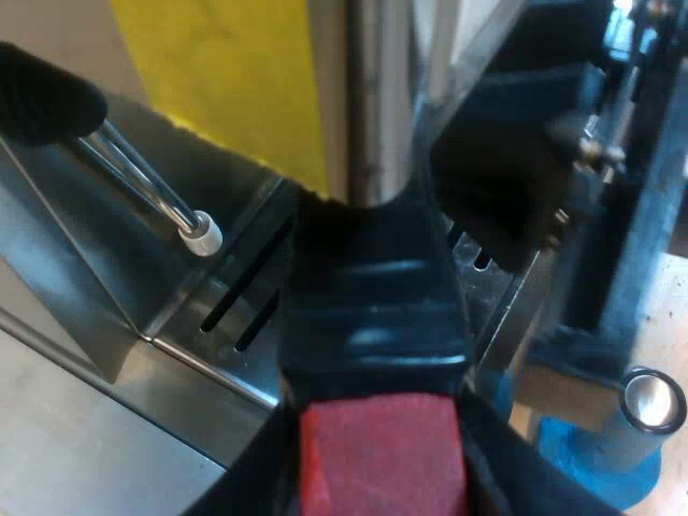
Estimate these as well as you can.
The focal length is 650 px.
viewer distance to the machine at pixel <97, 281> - 22.1cm
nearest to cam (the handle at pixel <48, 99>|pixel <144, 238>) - The handle at pixel <48, 99>
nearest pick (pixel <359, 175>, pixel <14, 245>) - Pixel <359, 175>
